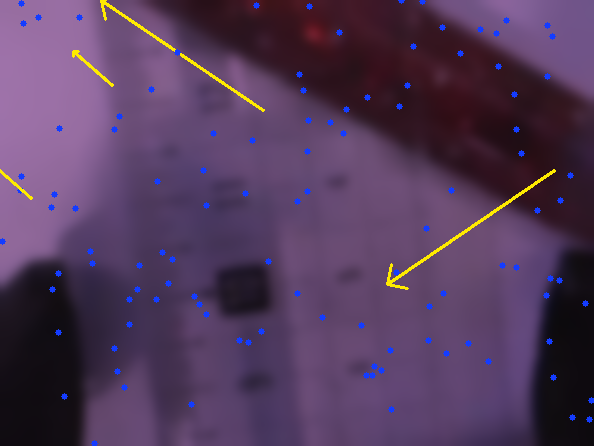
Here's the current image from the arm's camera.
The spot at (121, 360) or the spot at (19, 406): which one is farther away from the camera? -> the spot at (121, 360)
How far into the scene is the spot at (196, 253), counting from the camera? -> 4.7 inches
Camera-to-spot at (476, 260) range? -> 5.1 inches
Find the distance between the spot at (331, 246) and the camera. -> 4.7 inches
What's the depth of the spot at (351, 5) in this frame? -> 4.3 inches
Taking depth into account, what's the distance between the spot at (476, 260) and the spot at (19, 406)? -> 2.2 inches
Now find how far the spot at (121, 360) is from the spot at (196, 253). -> 0.8 inches
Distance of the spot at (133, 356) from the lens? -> 5.1 inches
